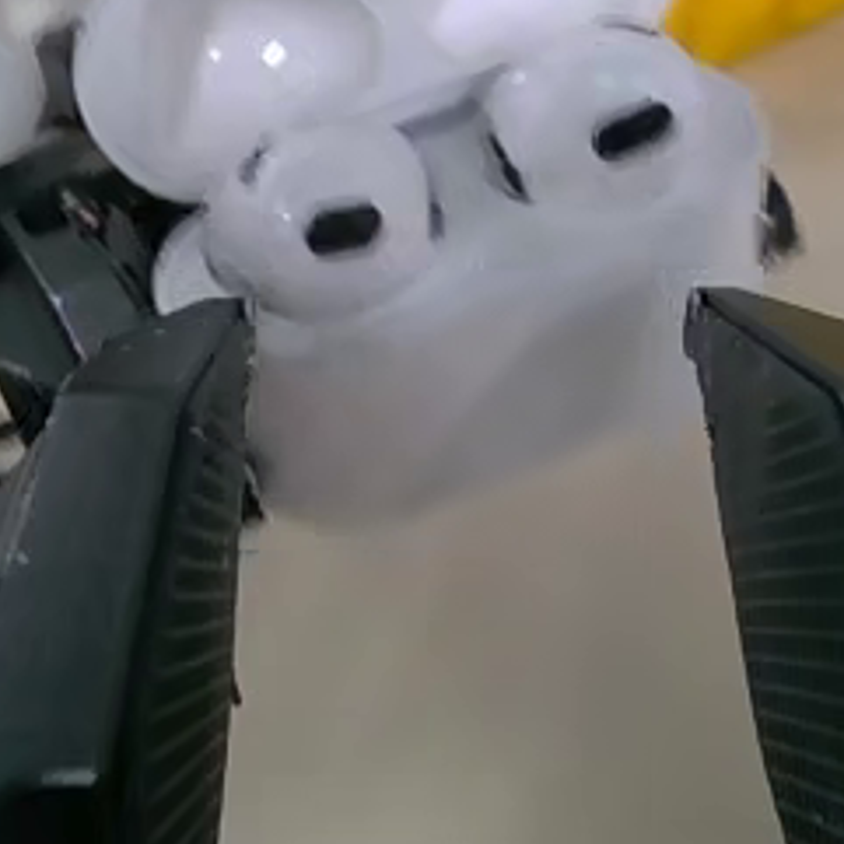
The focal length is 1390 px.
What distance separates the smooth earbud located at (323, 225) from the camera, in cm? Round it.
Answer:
12 centimeters
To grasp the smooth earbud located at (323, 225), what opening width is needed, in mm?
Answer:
21 millimeters
